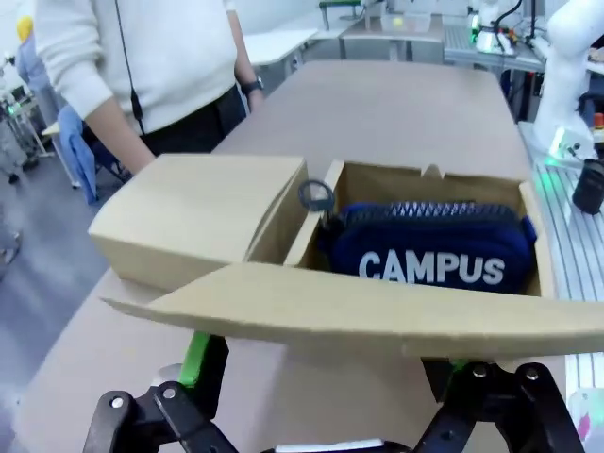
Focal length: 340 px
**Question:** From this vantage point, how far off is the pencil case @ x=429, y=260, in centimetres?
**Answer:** 32.3 centimetres.

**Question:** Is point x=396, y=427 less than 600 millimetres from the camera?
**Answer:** Yes.

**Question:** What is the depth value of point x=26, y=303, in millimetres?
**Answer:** 1522 millimetres.

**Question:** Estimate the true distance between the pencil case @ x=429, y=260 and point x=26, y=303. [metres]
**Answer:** 2.156 metres.

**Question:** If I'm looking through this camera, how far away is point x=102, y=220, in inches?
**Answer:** 15.4 inches.

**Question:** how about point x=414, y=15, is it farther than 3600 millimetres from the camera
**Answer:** No.

